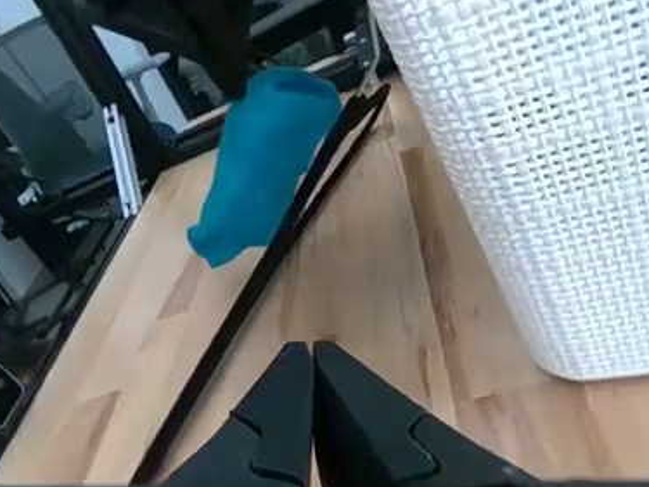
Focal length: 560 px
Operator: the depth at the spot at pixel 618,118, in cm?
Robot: 17.1 centimeters.
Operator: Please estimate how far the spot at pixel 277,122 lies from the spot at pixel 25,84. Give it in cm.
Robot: 227.0 centimeters.
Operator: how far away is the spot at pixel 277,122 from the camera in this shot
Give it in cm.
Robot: 39.9 centimeters.
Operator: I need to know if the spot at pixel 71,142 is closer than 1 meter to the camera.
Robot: No.
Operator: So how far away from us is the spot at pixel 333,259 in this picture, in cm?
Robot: 41.2 centimeters.
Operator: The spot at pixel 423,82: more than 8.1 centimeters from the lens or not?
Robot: Yes.
